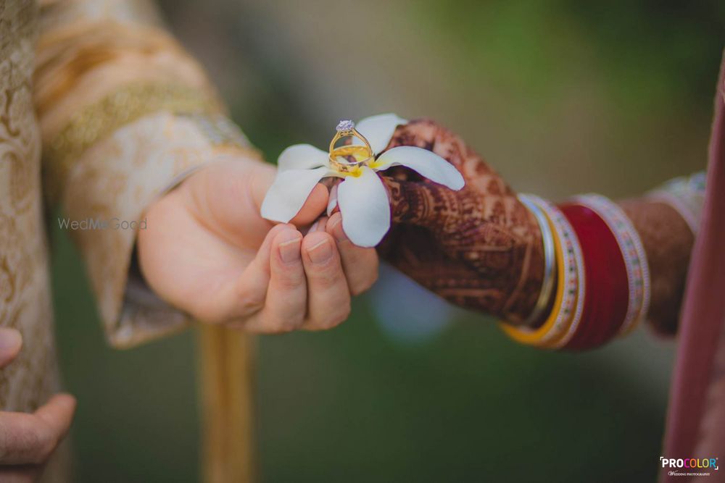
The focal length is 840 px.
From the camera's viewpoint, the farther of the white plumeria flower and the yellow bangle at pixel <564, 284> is the yellow bangle.
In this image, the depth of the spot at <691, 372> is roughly 39.9 cm.
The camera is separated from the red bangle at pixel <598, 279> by 39.7 cm.
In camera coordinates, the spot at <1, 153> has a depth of 37.4 cm.
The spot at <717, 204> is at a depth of 37.3 cm.
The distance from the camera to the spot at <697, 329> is 39.3 cm.
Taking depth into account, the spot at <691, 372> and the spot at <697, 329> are 2.2 cm apart.
